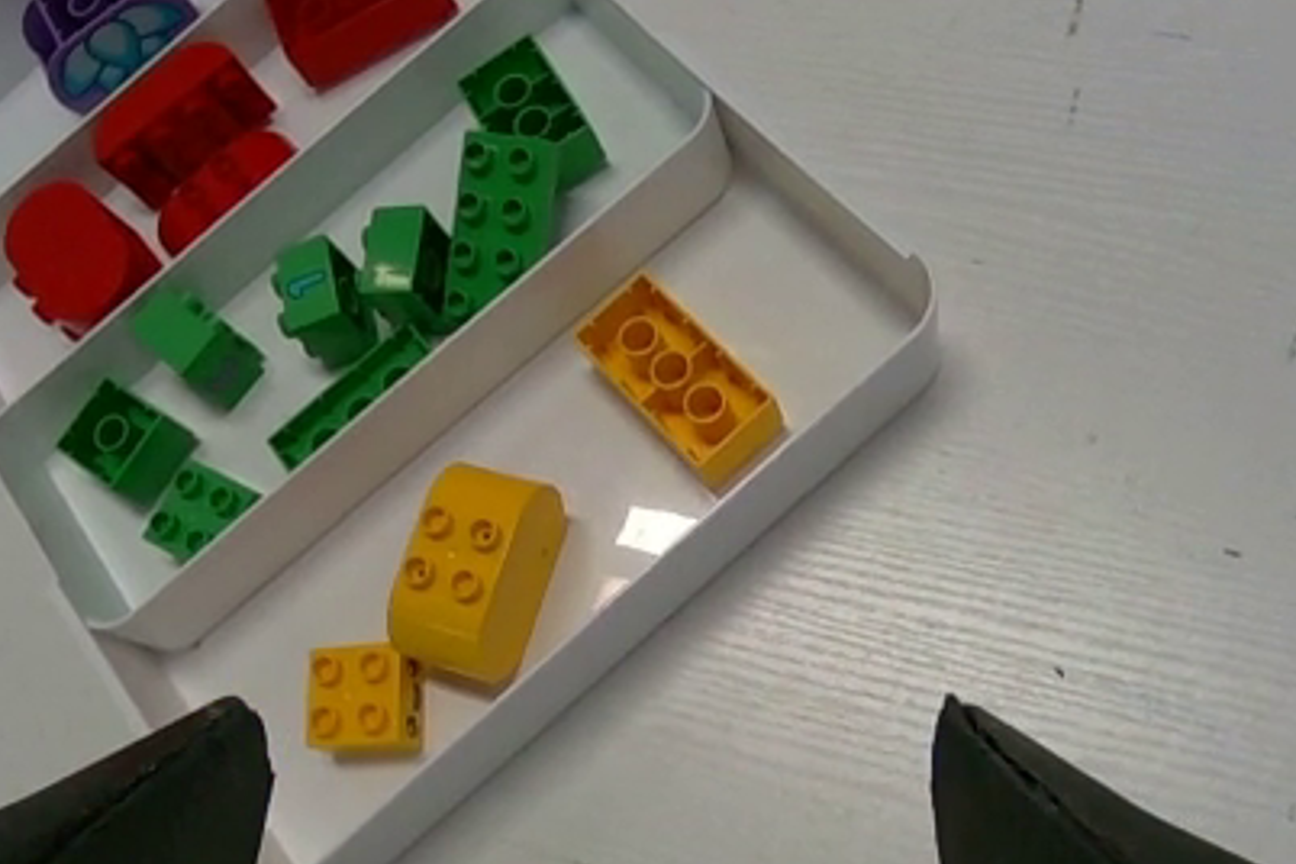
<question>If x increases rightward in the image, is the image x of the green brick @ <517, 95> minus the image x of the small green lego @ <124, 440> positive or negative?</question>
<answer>positive</answer>
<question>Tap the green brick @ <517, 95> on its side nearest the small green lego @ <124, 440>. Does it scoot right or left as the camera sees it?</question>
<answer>right</answer>
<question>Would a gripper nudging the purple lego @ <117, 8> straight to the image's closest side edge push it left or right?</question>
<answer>left</answer>
